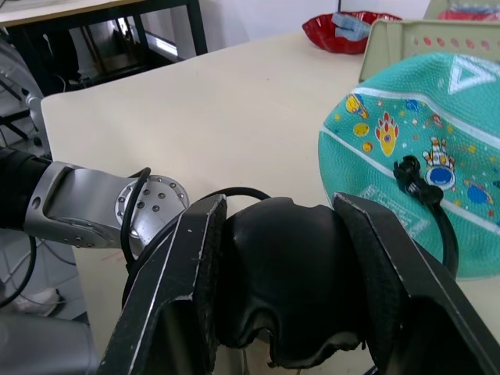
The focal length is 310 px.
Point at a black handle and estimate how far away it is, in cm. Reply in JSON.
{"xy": [284, 289], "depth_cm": 6.8}
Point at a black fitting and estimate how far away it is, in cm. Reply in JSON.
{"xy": [412, 173], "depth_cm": 20.9}
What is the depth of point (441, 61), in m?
0.202
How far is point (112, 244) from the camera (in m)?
0.244
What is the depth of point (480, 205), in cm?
18.5
